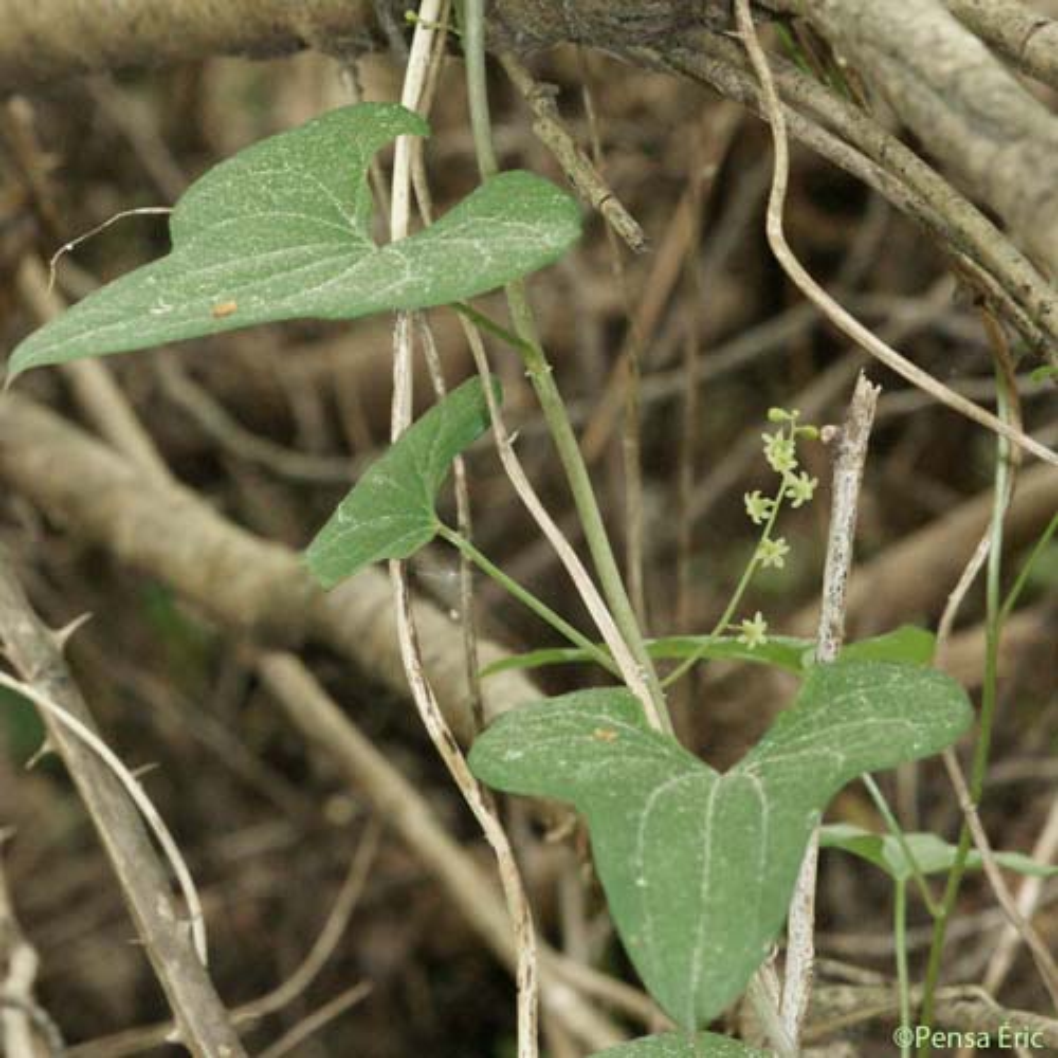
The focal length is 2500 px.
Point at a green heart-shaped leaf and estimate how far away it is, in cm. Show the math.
Pixel: (309, 244)
Edges: (13, 354), (563, 193)
Span in pixels = sqrt((563 - 13)**2 + (354 - 193)**2) = 573 px
True span ~ 9.3 cm
Distance from the camera = focal length * true span / span in pixels = 2500 * 9.3 / 573 = 40.6 cm
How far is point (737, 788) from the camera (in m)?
0.366
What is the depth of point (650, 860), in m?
0.357
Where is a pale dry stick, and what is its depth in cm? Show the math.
Pixel: (828, 654)
Edges: (790, 1035), (860, 375)
Span in pixels = sqrt((860 - 790)**2 + (1035 - 375)**2) = 664 px
True span ~ 11.6 cm
Distance from the camera = focal length * true span / span in pixels = 2500 * 11.6 / 664 = 43.7 cm
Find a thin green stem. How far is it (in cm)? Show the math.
Pixel: (989, 707)
Edges: (925, 1056), (1001, 377)
Span in pixels = sqrt((1001 - 925)**2 + (1056 - 377)**2) = 683 px
True span ~ 12.5 cm
Distance from the camera = focal length * true span / span in pixels = 2500 * 12.5 / 683 = 45.8 cm
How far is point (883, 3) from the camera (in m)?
0.400
